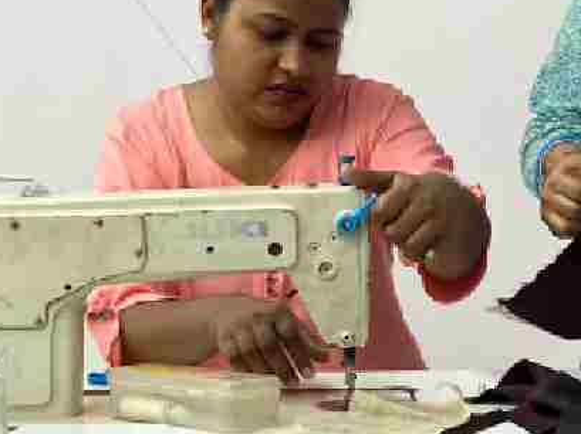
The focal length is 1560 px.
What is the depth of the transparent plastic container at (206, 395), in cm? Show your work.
Edges: (109, 391), (280, 407)
Real size ≈ 19.7 cm
Size in pixels = sqrt((280 - 109)^2 + (407 - 391)^2) = 172 px
Depth = focal length * real size / size in pixels = 1560 * 19.7 / 172 = 178.7 cm
